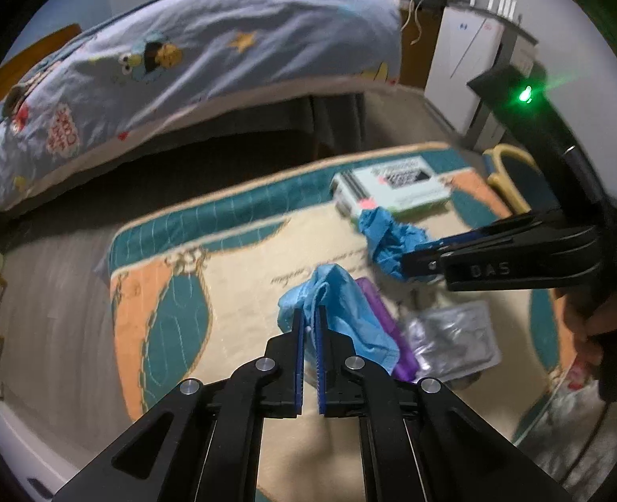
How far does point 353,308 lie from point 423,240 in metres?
0.096

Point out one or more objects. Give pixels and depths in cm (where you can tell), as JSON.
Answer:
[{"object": "cartoon-print duvet", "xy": [191, 52]}, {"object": "patterned rug", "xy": [171, 271], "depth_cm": 21.5}, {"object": "white medicine box", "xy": [394, 184], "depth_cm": 25.5}, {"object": "purple bottle", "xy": [380, 311]}, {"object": "light blue glove", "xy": [338, 299], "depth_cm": 12.6}, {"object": "crumpled darker blue wad", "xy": [384, 240], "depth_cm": 18.6}]

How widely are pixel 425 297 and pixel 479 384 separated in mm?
104

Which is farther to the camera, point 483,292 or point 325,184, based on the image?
point 325,184

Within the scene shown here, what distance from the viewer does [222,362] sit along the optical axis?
17.4 cm

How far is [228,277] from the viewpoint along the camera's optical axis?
216mm

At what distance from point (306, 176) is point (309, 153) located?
42.8 cm

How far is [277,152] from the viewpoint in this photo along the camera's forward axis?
67.4 cm

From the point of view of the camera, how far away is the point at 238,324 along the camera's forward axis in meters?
0.193

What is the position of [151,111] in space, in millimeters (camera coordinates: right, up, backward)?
(-314, 280, -357)

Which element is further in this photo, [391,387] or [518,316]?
[518,316]

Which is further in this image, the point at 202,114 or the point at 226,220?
the point at 202,114

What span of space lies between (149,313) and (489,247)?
0.258m

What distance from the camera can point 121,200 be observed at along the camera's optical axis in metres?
0.582

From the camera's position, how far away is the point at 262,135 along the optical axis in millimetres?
727

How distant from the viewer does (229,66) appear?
320mm

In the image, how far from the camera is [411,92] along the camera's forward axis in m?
1.070

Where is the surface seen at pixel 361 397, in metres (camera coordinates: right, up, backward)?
(0.016, -0.045, -0.064)
